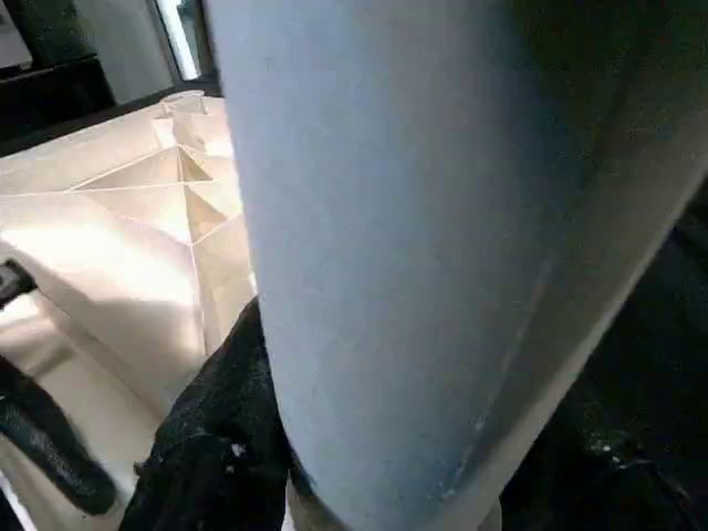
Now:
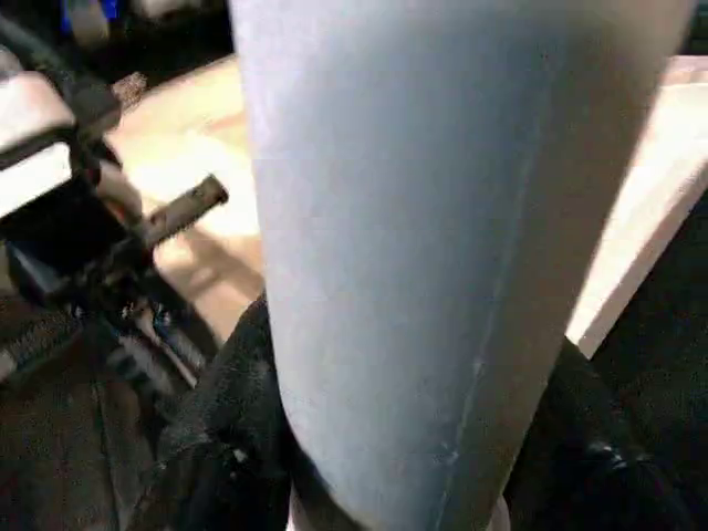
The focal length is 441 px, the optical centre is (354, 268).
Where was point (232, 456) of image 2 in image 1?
on the gripper
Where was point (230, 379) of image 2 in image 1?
on the gripper
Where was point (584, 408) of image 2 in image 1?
on the gripper
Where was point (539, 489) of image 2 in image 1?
on the gripper
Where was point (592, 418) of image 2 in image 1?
on the gripper
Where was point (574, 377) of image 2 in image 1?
on the gripper
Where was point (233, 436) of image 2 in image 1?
on the gripper
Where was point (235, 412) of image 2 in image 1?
on the gripper
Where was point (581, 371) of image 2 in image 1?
on the gripper
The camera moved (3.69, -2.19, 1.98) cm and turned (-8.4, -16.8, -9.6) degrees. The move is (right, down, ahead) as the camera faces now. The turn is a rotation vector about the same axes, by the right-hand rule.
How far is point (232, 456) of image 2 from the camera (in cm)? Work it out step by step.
Same point in image 1: it moves with the camera, so can't triangulate
Depth ≈ 6.0 cm
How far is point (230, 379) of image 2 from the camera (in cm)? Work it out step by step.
Same point in image 1: it moves with the camera, so can't triangulate
Depth ≈ 7.1 cm
